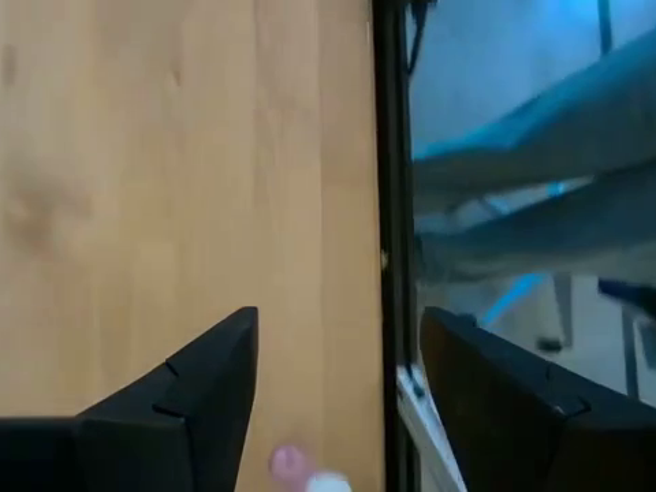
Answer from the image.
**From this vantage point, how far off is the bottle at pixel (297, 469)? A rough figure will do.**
28 centimetres

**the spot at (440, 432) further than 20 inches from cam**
no

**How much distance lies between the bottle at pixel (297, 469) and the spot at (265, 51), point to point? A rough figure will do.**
28 centimetres

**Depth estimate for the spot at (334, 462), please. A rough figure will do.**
29 centimetres

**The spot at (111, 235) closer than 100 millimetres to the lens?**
no

